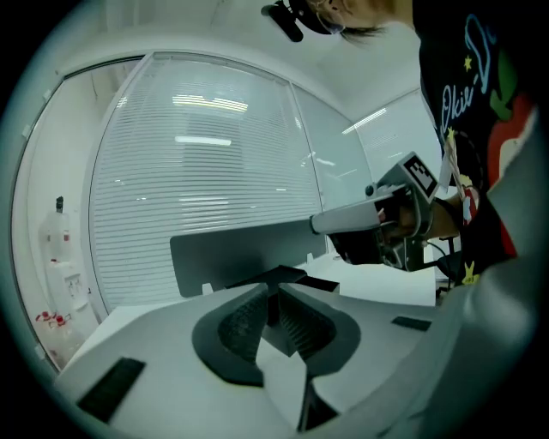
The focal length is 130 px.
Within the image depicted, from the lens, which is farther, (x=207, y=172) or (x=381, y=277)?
(x=207, y=172)

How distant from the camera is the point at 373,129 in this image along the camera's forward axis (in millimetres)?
1216

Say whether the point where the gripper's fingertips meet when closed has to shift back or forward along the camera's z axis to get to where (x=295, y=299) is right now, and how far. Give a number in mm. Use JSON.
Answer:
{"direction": "back", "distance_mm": 29}

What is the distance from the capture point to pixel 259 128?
63.5 cm

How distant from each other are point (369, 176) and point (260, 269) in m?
1.68

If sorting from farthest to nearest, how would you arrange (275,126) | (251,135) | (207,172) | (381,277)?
(275,126) → (251,135) → (207,172) → (381,277)

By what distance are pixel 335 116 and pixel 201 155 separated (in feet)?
4.90

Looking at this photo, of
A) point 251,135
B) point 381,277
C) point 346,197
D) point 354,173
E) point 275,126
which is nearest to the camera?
point 381,277

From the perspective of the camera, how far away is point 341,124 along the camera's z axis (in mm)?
1172

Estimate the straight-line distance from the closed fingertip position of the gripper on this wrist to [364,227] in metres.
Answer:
0.09

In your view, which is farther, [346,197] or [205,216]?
[346,197]

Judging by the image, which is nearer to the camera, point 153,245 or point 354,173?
point 153,245

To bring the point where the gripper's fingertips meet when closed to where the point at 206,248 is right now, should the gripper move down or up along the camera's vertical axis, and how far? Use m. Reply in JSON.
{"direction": "down", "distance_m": 0.055}

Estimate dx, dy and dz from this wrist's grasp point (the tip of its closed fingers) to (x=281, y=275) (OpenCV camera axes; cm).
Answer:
(2.3, 13.8, 29.6)

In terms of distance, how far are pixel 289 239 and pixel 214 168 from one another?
0.47 meters

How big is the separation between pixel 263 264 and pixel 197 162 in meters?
0.51

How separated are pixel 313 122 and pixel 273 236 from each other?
98.8 cm

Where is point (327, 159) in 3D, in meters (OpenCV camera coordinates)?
(0.422, -0.457, 0.905)

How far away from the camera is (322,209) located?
2.625 ft

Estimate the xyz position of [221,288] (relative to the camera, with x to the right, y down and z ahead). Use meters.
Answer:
(-0.192, 0.268, 0.436)

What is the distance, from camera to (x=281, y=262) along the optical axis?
0.58m

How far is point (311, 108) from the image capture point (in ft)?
3.03

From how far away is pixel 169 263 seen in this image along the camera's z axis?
0.37 meters

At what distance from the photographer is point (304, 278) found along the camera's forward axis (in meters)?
0.38

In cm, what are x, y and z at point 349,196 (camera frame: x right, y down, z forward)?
(66.3, -18.4, 101.1)

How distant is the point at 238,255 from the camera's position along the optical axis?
18.96 inches

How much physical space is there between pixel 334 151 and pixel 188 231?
118.1 centimetres
